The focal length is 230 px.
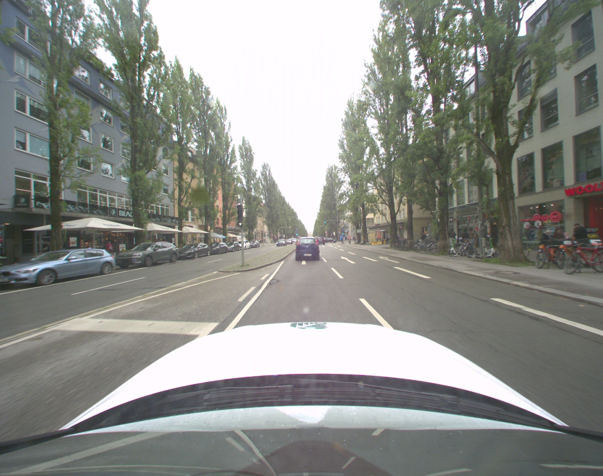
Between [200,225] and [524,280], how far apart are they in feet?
149

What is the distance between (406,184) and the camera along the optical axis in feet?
65.3

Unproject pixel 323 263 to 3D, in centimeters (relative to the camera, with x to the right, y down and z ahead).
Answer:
(106, 159, 1352)

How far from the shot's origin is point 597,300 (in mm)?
5163

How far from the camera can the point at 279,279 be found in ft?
27.5

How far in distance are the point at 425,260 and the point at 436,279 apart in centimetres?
626

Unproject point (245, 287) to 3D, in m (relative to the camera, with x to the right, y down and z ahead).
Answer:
(-1.91, 1.58, 7.11)

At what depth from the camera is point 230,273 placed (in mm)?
9838

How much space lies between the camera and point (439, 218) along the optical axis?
57.5ft

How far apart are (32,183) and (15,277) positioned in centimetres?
1896

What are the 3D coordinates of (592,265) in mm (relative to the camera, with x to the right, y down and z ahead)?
(11342, 1138, 8917)

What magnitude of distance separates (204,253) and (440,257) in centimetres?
2066

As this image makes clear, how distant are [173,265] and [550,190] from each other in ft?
86.4

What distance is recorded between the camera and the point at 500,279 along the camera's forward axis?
7.80m

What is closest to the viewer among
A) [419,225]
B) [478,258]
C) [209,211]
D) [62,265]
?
[62,265]

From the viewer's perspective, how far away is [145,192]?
20958mm

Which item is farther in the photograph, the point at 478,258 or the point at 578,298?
the point at 478,258

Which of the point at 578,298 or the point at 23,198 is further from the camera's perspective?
the point at 23,198

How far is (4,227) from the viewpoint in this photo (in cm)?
1605

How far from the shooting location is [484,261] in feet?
39.6

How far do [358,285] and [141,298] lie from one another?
6041 millimetres

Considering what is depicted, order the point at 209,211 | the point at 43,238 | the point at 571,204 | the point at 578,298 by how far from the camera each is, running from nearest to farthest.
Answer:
the point at 578,298, the point at 571,204, the point at 43,238, the point at 209,211

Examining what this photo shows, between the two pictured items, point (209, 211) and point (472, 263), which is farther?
point (209, 211)
